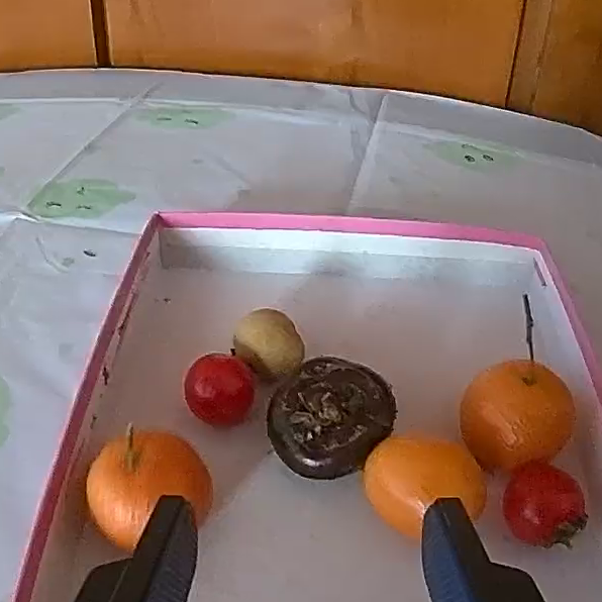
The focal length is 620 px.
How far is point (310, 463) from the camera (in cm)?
20.1
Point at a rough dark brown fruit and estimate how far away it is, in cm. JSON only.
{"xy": [330, 411], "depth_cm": 20.4}
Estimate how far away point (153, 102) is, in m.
0.443
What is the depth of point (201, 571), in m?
0.187
